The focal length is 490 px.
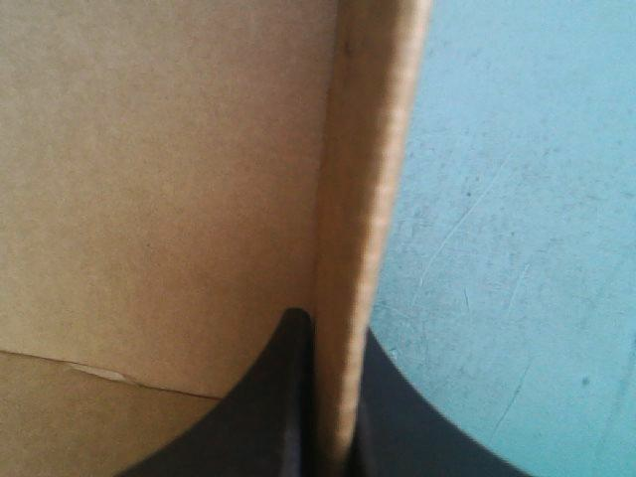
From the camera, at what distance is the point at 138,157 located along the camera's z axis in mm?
177

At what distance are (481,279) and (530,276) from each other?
0.03m

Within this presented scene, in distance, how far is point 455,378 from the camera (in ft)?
0.85

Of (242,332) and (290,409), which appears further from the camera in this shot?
(242,332)

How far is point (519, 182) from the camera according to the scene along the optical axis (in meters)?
0.27

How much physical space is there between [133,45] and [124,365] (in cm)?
12.3

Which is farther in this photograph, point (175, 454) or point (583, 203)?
point (583, 203)

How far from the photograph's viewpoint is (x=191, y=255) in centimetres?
18.5

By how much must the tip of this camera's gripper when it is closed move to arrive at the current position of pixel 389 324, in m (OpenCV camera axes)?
(0.037, 0.026, 0.138)

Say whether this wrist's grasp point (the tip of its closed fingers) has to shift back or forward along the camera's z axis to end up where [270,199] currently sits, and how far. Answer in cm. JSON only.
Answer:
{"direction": "forward", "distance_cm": 5.5}

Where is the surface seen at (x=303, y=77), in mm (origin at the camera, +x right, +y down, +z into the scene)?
(-4, -47, 169)

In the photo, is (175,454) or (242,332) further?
(242,332)

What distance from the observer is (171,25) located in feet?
0.54

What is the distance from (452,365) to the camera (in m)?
0.26

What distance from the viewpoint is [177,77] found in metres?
0.17

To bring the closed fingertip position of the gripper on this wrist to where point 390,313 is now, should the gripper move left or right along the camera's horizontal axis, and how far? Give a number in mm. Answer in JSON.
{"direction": "right", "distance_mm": 38}

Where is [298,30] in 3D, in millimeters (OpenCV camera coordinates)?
(-6, -62, 165)

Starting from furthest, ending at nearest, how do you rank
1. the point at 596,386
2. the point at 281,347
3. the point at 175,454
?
the point at 596,386 → the point at 281,347 → the point at 175,454

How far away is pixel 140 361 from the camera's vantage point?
7.79 inches

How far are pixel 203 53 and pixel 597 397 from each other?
10.20 inches

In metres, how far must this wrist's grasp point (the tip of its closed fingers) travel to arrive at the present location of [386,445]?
0.06

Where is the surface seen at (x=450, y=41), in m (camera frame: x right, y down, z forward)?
(0.073, -0.094, 0.268)

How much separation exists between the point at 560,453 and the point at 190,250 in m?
0.22

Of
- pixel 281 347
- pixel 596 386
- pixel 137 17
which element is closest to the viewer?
pixel 281 347

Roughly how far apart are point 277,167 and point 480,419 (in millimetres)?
181

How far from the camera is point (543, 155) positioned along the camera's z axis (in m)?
0.27

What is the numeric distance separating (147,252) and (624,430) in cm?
26.0
